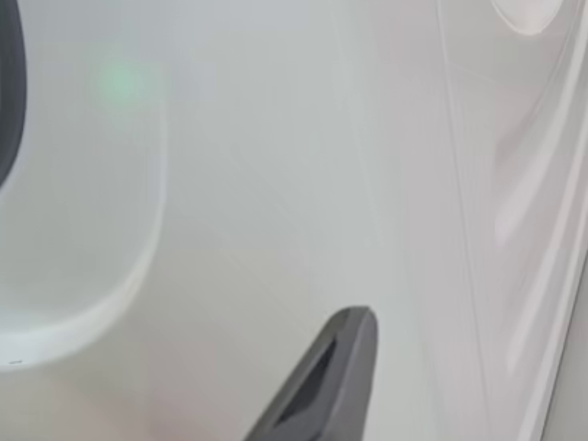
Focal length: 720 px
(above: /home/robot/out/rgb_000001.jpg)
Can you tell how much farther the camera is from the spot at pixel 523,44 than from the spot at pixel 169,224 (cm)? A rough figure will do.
6 centimeters

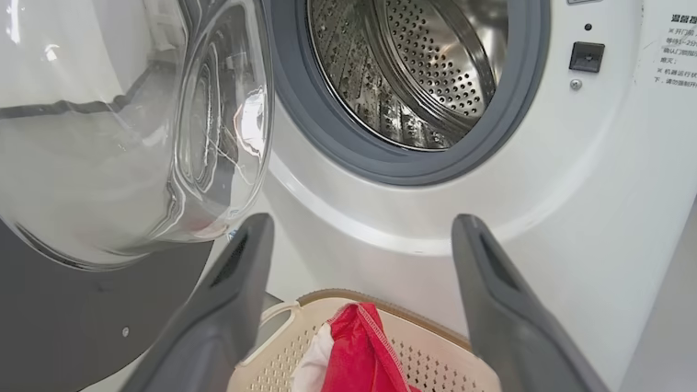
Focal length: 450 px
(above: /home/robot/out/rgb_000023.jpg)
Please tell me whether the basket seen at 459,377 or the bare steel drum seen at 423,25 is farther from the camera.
The bare steel drum

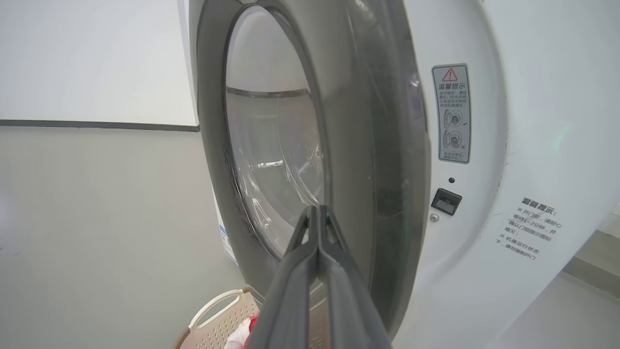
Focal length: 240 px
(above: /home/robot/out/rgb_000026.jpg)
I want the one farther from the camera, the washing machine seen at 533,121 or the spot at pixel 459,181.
The spot at pixel 459,181

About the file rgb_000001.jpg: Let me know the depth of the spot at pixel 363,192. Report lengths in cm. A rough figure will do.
21 centimeters

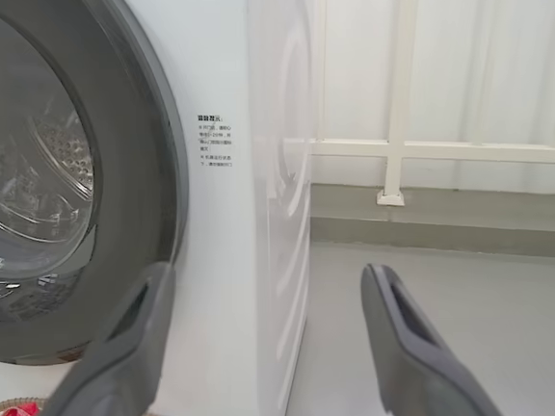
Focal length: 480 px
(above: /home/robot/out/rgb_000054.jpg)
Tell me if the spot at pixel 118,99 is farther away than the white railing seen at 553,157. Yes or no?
No

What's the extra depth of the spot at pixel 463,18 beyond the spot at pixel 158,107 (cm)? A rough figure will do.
78 centimeters

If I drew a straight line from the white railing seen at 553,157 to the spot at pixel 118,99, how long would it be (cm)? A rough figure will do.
113 centimeters

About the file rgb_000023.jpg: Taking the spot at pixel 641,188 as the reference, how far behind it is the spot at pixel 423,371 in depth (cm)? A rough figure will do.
22 centimeters

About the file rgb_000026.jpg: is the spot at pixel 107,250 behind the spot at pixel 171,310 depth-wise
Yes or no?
Yes

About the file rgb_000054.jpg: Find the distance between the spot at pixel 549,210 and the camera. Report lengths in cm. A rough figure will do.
130 centimeters

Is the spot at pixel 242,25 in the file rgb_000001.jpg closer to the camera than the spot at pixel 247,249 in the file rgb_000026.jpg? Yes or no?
Yes

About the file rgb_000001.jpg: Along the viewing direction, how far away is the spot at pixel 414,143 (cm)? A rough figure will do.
21 centimeters

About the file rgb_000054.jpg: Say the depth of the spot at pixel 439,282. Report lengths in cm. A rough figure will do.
111 centimeters

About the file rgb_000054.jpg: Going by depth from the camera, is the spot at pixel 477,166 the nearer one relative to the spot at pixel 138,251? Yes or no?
No

